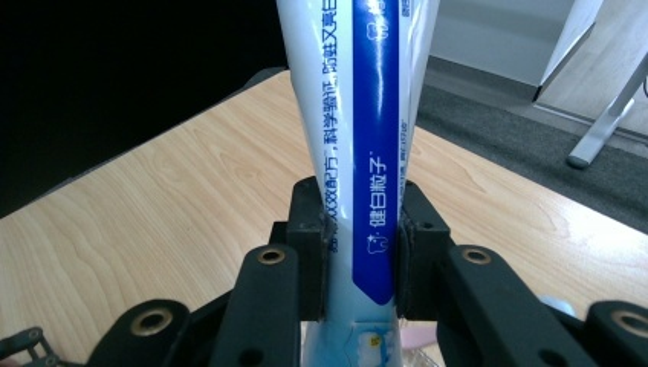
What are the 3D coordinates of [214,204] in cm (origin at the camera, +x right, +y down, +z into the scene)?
(-12.2, 2.4, 37.2)

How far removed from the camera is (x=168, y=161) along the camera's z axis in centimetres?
43.2

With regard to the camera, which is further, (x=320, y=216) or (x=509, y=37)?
(x=509, y=37)

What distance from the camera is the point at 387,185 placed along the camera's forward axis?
3.17 inches

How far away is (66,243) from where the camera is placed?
1.164 ft

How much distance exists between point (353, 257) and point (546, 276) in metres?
0.277

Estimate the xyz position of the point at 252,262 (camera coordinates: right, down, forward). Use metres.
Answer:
(-0.015, 0.016, 0.069)

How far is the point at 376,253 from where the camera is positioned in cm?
8.2

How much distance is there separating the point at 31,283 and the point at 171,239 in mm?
137

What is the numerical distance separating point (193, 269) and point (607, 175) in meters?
1.356

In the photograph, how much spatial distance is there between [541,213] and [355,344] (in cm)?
31.8

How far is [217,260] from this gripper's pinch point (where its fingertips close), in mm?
247

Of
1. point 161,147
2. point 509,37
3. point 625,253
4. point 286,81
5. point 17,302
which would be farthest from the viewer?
point 509,37

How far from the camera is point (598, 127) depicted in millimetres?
1231

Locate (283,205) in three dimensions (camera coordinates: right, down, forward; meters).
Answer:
(-0.043, 0.024, 0.361)

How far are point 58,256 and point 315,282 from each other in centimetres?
38.5

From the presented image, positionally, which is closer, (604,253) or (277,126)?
(604,253)

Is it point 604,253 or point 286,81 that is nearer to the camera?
point 604,253

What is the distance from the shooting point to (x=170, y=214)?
1.208ft

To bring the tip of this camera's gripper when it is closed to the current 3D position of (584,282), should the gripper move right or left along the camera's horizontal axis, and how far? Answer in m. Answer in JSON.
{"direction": "right", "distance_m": 0.209}

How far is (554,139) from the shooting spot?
1256 millimetres

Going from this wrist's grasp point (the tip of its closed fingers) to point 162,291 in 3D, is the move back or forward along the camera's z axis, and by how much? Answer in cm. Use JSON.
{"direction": "forward", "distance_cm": 19.3}

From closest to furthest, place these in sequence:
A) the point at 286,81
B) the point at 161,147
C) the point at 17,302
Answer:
the point at 17,302 < the point at 161,147 < the point at 286,81

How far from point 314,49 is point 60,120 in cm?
72.9

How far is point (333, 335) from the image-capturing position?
0.276 ft

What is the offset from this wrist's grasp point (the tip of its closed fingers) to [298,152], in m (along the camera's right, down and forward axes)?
(-0.040, -0.046, 0.307)

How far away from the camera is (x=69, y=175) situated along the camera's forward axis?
664 millimetres
